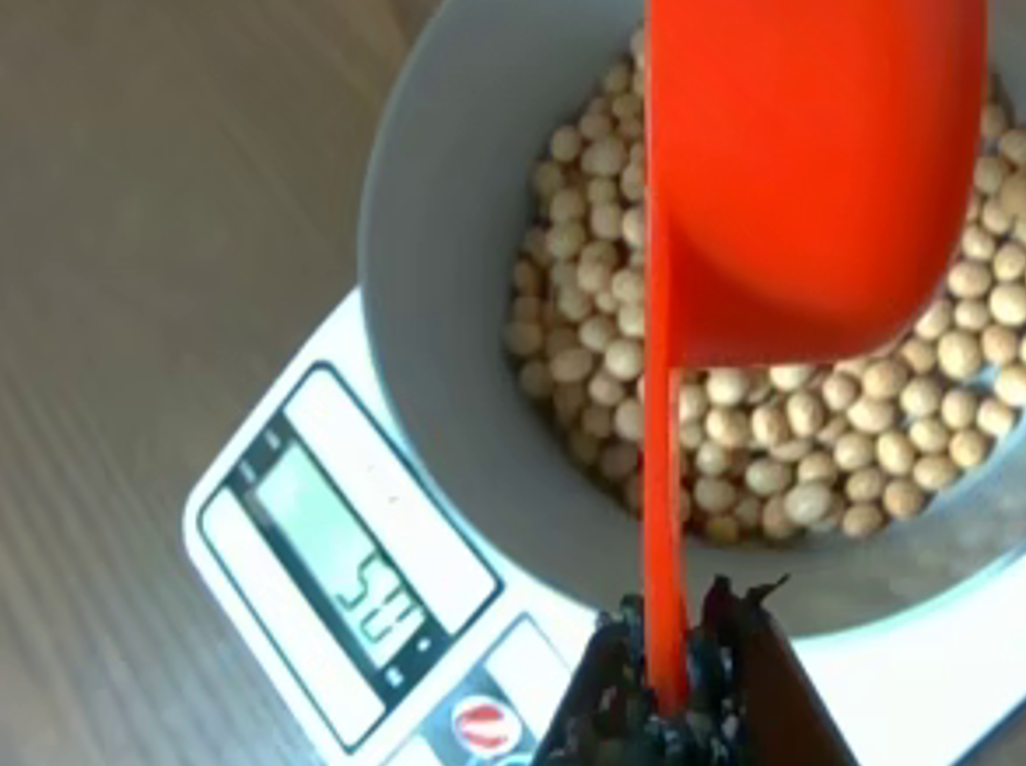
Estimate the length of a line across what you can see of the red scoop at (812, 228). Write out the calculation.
Physical size ≈ 2.8 cm
Opposite edges: (648, 227), (959, 229)
Size in the image = √((959 - 648)² + (229 - 227)²) = 311 px
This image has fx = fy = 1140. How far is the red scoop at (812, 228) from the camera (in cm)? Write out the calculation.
Distance = focal length × physical size / size in the image = 1140 × 2.8 / 311 = 10.3 cm
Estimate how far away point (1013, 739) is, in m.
0.21
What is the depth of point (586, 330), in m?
0.19
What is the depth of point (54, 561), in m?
0.29
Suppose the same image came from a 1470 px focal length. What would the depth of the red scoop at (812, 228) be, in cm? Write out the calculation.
Distance = focal length × physical size / size in the image = 1470 × 2.8 / 311 = 13.2 cm
